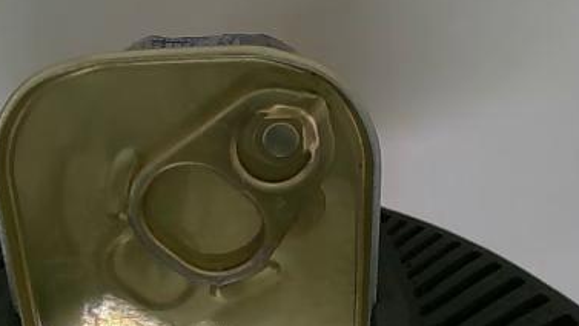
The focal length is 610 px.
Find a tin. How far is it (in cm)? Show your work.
Location: (206, 325)
Opposite edges: (14, 296), (373, 296)
Size in the image = 373 - 14 = 359 px
True size ~ 5.2 cm
Distance from the camera = focal length * true size / size in the image = 610 * 5.2 / 359 = 8.8 cm
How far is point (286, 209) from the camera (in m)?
0.09
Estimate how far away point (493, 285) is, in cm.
8.8
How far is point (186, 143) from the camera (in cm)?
8.3
